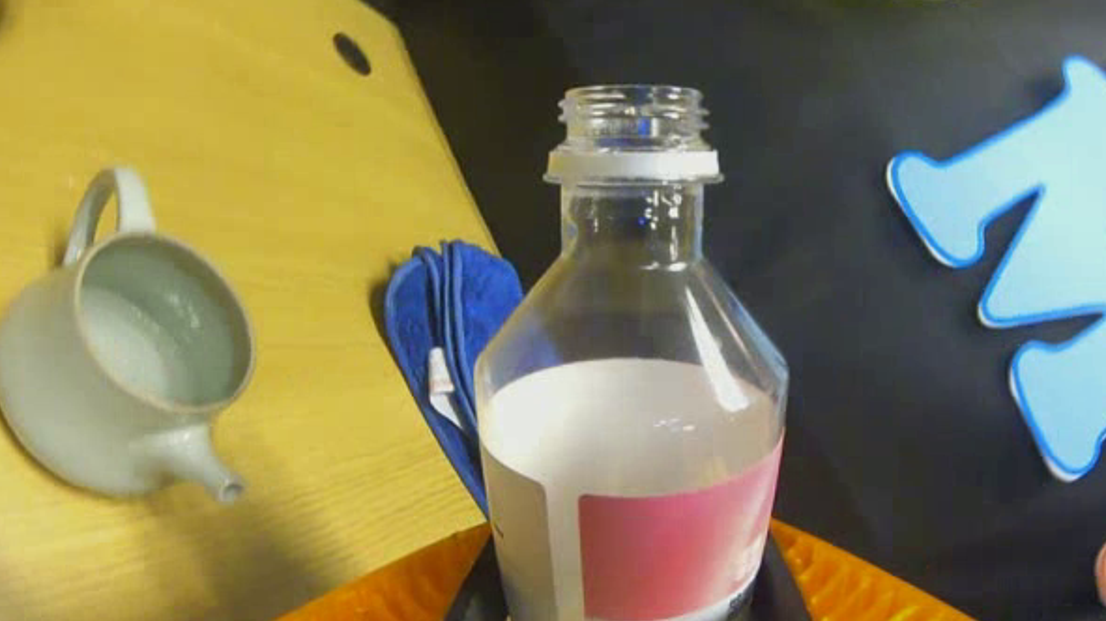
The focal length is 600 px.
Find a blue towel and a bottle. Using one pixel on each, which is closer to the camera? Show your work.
Blue towel: at (451, 292), depth: about 30.1 cm
Bottle: at (627, 371), depth: about 8.3 cm
Comparison: 8.3 < 30.1
Answer: bottle
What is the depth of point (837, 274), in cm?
38.4
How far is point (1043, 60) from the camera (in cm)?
35.9
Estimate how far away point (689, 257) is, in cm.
9.2
